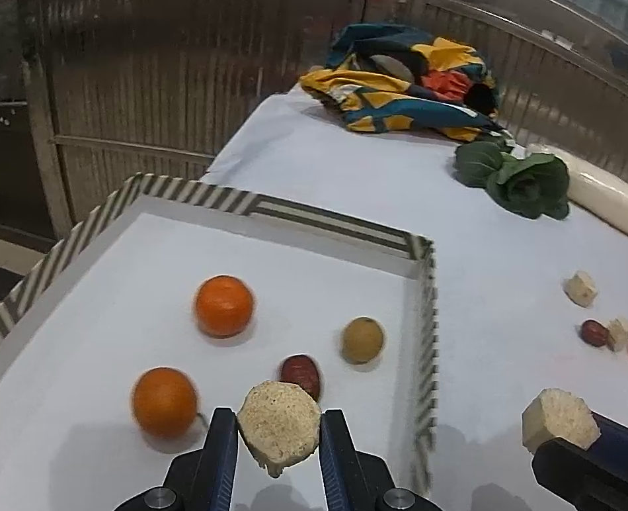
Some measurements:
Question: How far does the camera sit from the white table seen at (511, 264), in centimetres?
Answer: 34.6 cm, roughly.

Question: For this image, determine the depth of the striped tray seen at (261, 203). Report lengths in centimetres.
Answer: The striped tray seen at (261, 203) sits about 28.8 cm away.

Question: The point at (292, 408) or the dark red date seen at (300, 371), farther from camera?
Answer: Probably the dark red date seen at (300, 371).

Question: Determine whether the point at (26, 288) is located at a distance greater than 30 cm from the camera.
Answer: no

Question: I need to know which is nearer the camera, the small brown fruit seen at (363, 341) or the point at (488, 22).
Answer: The small brown fruit seen at (363, 341), by the look of it.

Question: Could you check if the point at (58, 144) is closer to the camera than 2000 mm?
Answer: yes

